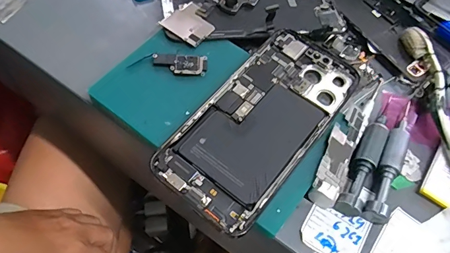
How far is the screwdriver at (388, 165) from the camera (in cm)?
26.8
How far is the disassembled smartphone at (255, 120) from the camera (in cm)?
26.3
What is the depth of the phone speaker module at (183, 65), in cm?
28.2
